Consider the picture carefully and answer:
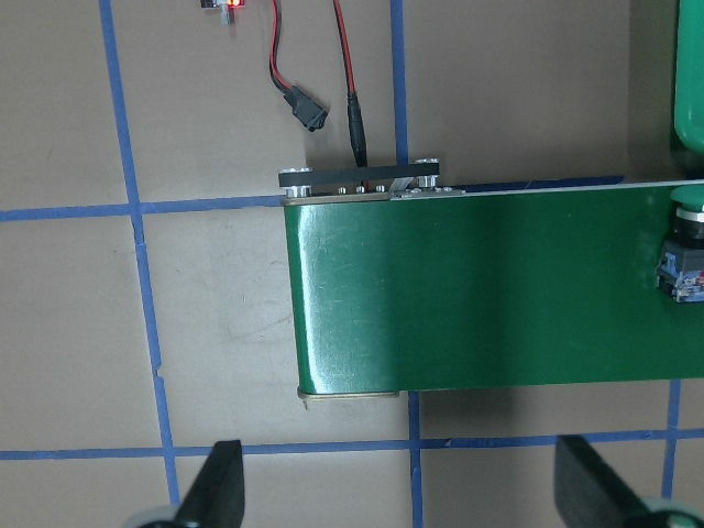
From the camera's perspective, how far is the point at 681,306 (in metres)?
0.383

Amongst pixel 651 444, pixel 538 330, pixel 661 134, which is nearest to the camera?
pixel 538 330

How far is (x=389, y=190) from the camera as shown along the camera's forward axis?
39.2cm

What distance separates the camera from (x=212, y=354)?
1.576ft

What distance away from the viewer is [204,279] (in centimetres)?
46.6

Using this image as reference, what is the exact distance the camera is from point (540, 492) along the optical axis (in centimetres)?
49.7

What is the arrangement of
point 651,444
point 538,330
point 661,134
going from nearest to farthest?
point 538,330 < point 661,134 < point 651,444

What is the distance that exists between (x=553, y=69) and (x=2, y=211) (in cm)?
49.8

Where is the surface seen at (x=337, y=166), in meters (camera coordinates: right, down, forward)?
(-0.015, -0.086, 0.441)

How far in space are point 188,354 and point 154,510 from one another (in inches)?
6.89

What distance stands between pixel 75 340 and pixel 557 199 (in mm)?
443

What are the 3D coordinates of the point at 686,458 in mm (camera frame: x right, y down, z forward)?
(316, 183, 484)

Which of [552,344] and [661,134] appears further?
[661,134]

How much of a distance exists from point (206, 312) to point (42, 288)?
15.5 centimetres

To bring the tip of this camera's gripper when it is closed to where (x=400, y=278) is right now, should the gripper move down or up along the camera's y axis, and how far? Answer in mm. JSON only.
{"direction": "up", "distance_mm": 48}

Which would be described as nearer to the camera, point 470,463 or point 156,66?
point 156,66

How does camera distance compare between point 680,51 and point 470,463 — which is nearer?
point 680,51

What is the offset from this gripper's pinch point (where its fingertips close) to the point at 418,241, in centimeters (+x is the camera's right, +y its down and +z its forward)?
(3.5, -7.6, 21.9)

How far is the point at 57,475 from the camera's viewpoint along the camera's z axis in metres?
0.513

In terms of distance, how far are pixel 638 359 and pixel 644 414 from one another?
0.401 feet

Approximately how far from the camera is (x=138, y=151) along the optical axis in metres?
0.445

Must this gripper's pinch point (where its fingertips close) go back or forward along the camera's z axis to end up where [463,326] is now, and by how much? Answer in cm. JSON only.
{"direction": "forward", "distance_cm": 23.0}

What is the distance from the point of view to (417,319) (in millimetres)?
391

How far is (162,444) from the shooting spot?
502 millimetres

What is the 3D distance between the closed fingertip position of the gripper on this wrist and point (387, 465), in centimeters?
36.4

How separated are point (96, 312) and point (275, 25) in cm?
30.5

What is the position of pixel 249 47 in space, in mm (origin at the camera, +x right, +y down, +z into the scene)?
(-88, -182, 425)
